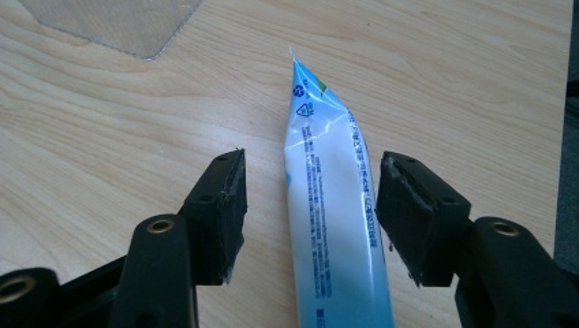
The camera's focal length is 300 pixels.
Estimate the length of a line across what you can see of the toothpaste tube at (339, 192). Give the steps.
True size ≈ 4.1 cm
Edge pixels: (288, 197), (372, 189)
Size in the image = √((372 − 288)² + (197 − 189)²) = 84 px
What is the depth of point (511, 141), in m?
0.201
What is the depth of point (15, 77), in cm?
19.8
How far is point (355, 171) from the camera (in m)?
0.141
